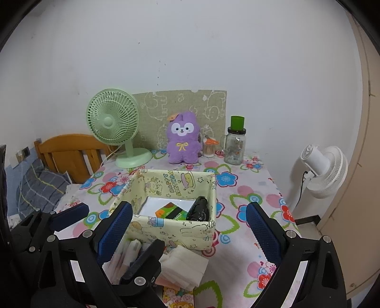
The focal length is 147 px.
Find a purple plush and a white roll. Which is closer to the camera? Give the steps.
Purple plush: pixel (181, 139), depth ≈ 56.3 cm
White roll: pixel (134, 246), depth ≈ 24.3 cm
Compare the depths: 24.3 < 56.3
Answer: white roll
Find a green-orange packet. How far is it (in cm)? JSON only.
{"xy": [171, 211], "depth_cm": 32.1}
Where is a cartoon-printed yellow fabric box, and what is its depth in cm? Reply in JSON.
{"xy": [173, 227], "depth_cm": 22.1}
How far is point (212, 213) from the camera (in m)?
0.233
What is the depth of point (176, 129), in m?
0.579
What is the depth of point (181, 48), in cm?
48.8
